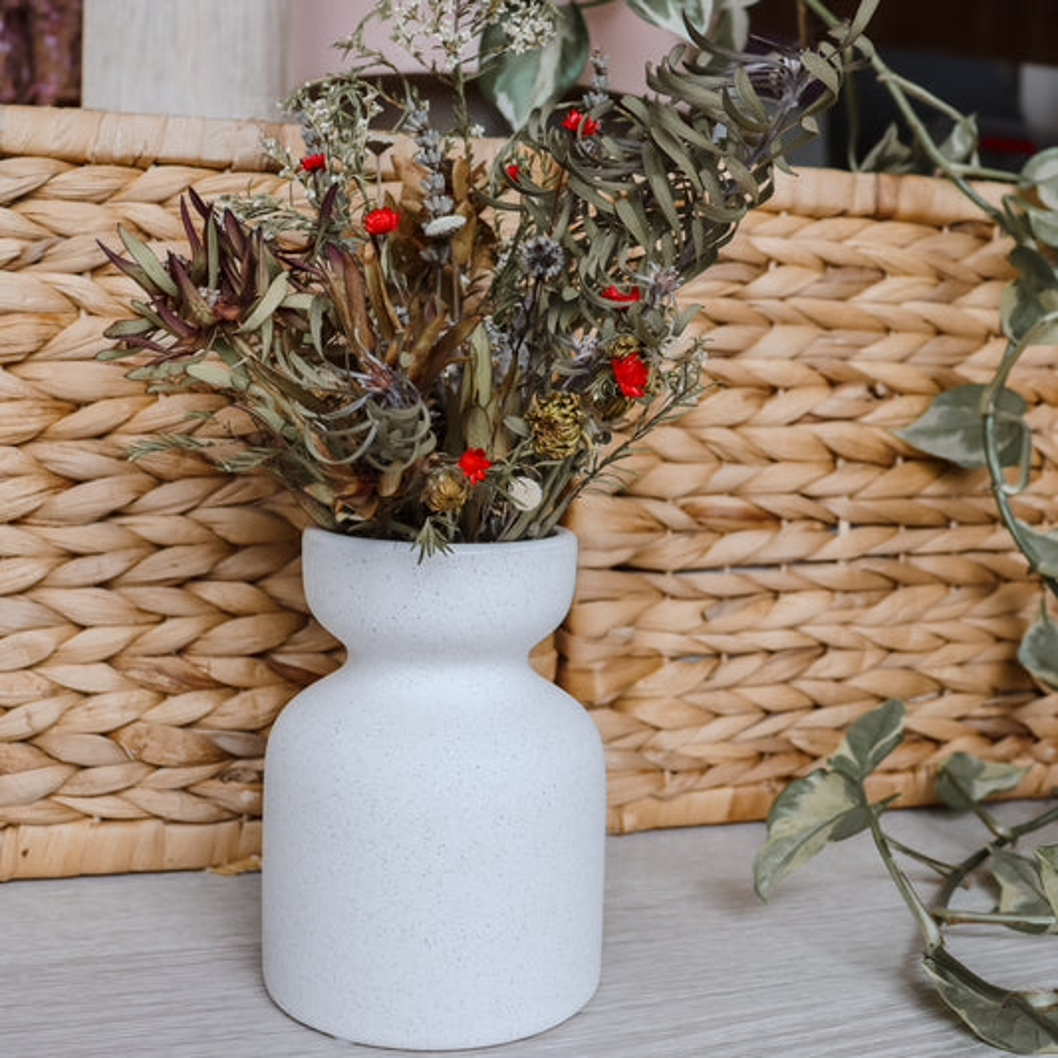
Estimate the physical length of the white ceramic vase from the picture.
A) 0.113 m B) 0.169 m
B
Give me the width of the ivy leaf at (x=967, y=427), please.
A) 0.100 m B) 0.038 m C) 0.061 m D) 0.023 m
B
Can you estimate how wide the white ceramic vase actually is?
A) 0.116 m B) 0.076 m
A
What would you say the width of the yellow dried flower bud at (x=556, y=425) is (meters)?
0.021 m.
What's the distance between the yellow dried flower bud at (x=556, y=425) and the ivy leaf at (x=967, y=427)?
A) 0.168 m B) 0.327 m
B
